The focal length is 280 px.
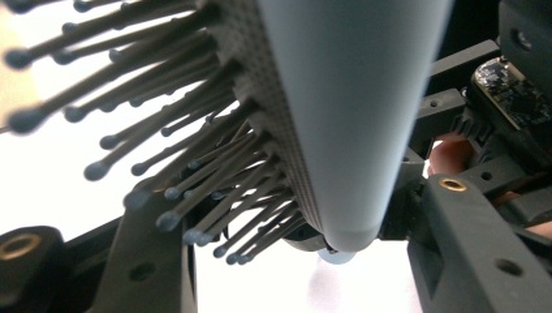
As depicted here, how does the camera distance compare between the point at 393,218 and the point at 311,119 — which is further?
the point at 393,218

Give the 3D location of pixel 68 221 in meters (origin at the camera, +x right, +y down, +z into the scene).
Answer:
(-0.135, 0.041, 0.181)

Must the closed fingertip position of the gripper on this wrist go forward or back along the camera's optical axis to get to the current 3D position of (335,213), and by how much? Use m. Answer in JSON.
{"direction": "back", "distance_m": 0.034}

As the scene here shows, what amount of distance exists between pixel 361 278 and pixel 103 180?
0.210m

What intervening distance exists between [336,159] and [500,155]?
0.086 m

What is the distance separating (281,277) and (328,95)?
0.183m

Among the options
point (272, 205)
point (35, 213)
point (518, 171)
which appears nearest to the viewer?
point (272, 205)

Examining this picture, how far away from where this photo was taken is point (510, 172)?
0.324 feet

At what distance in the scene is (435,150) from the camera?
15.0cm

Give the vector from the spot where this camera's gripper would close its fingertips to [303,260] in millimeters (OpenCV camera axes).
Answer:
(17, 84, 109)

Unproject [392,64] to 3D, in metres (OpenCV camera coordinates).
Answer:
(0.018, -0.014, 0.043)

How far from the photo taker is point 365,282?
0.726 feet

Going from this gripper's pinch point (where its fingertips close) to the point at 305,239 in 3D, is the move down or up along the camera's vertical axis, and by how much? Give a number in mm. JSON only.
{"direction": "down", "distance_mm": 38}

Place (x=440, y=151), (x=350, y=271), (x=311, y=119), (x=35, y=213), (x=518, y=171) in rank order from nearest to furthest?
(x=311, y=119) < (x=518, y=171) < (x=440, y=151) < (x=35, y=213) < (x=350, y=271)

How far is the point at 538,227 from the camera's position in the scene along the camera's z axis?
9.4 centimetres

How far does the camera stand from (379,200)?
7.1 centimetres

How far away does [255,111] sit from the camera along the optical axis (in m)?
0.061

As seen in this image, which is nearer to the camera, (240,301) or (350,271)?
(240,301)

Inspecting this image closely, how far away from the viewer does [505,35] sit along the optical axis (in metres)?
0.107

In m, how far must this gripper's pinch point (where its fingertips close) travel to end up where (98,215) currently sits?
0.156

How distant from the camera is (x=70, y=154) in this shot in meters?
0.213

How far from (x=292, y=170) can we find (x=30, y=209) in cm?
19.6

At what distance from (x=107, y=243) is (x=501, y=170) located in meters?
0.127

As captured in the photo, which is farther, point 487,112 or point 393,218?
point 487,112

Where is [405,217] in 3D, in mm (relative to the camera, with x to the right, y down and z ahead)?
(41, 19, 89)

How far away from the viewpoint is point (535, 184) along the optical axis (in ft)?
0.325

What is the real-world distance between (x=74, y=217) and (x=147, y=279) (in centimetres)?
17.3
